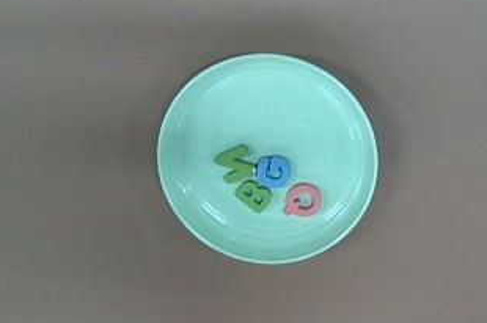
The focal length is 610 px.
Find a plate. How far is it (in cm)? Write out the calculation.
Pixel: (266, 149)
Opposite edges: (157, 158), (377, 158)
Apparent size = 377 - 157 = 220 px
Actual size ≈ 19.8 cm
Depth = focal length * actual size / apparent size = 610 * 19.8 / 220 = 54.9 cm
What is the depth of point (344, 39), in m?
0.54
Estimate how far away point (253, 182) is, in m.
0.57
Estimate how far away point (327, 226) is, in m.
0.57
